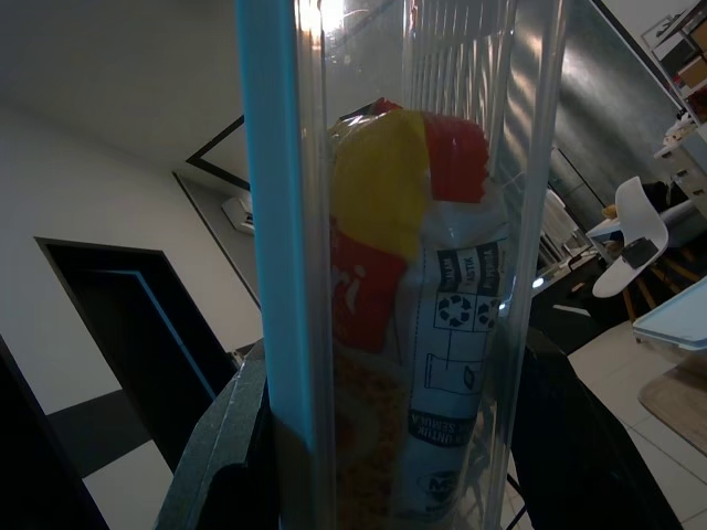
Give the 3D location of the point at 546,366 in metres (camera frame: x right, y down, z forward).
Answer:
(0.034, 0.019, 0.080)

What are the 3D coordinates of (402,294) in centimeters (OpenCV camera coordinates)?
(0.8, 0.6, 7.4)

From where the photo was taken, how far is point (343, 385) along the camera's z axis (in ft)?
0.252

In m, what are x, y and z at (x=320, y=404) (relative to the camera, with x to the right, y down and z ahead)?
(-0.005, 0.023, 0.071)

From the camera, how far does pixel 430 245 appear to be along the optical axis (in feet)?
0.239

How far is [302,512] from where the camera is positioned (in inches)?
3.02

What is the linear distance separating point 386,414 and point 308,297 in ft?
0.087

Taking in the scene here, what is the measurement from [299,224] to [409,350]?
0.092 feet

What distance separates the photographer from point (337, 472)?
80 millimetres

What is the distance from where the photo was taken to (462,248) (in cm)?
7.3

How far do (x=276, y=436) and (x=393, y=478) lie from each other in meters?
0.023

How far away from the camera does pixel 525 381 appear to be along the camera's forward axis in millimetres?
84

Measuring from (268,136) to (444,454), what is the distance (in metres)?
0.060

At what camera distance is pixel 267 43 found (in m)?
0.063

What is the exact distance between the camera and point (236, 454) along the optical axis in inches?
2.59

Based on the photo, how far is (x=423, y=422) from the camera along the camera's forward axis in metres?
0.077

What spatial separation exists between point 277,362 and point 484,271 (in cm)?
3.6

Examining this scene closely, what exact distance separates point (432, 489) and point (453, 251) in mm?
43
